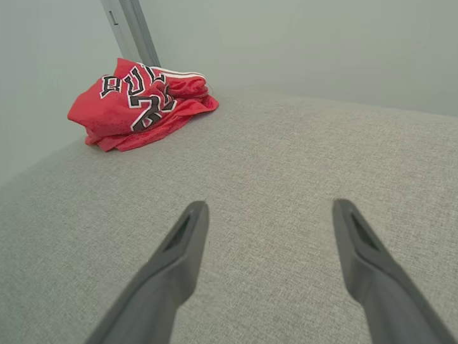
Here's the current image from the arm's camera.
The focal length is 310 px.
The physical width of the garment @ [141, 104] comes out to 17 cm.
